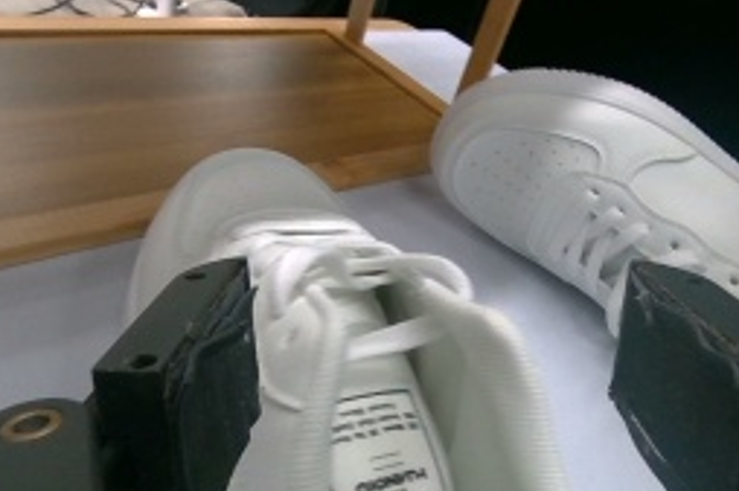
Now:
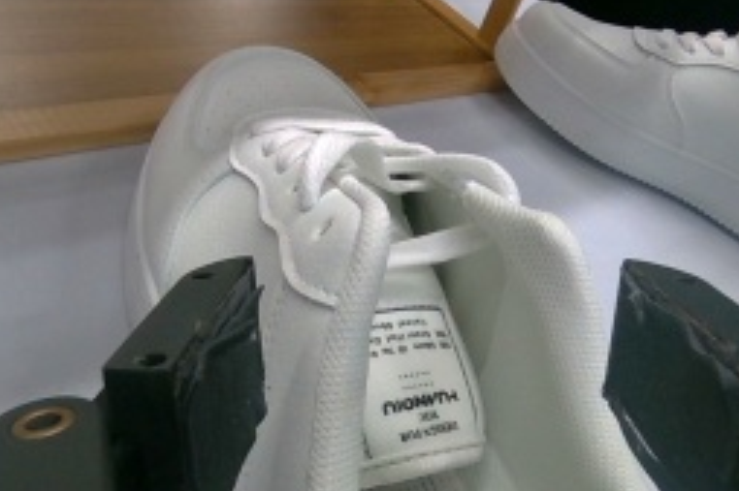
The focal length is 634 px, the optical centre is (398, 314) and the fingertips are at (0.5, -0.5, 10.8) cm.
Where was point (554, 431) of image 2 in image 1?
out of view
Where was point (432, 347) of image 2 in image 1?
[401, 428]
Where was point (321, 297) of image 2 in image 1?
[289, 401]
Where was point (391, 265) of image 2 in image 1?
[358, 357]
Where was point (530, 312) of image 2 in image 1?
[484, 396]
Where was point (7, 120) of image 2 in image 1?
[10, 227]
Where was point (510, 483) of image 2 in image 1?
out of view
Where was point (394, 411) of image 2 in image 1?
out of view
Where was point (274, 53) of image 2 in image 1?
[257, 155]
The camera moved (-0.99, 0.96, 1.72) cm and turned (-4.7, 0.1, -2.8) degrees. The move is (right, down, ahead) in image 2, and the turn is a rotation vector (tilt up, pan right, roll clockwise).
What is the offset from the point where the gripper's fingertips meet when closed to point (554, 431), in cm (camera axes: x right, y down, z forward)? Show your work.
Same point in image 1: out of view, so can't triangulate
Depth by eye ≈ 15.2 cm
Right of the camera = (x − centre x) × depth ÷ focal length = (554 − 398) × 15.2 ÷ 634 = 3.7 cm
Down from the camera = (y − centre y) × depth ÷ focal length = (431 − 314) × 15.2 ÷ 634 = 2.8 cm
From the fingertips = (right, down, depth) − fingertips = (3.7, 2.8, 15.2) − (0.5, -0.5, 10.8) = (3.2, 3.3, 4.4) cm
Would the fingertips close on that exact spot? no
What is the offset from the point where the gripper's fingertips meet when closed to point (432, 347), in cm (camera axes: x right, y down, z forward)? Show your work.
Same point in image 1: (401, 428)
Lens distortion: small
Corrected for the turn = (401, 428) rotated by (4.7, -0.1, 2.8) degrees = (396, 375)
Disparity in x = 396 − 432 = -36 px
Pixels from centre = 396 − 398 = -2 px
Depth = (focal length × move right − pixels from centre × move ahead) ÷ disparity = (634 × (-0.99) − (-2) × 1.72) ÷ (-36) = (-627.66 − (-3.44)) ÷ (-36) = -624.22 ÷ (-36) = 17.3 cm
Right of the camera = (x − centre x) × depth ÷ focal length = (432 − 398) × 17.3 ÷ 634 = 0.9 cm
Down from the camera = (y − centre y) × depth ÷ focal length = (347 − 314) × 17.3 ÷ 634 = 0.9 cm
From the fingertips = (right, down, depth) − fingertips = (0.9, 0.9, 17.3) − (0.5, -0.5, 10.8) = (0.4, 1.4, 6.5) cm
Would the fingertips close on that exact spot? no
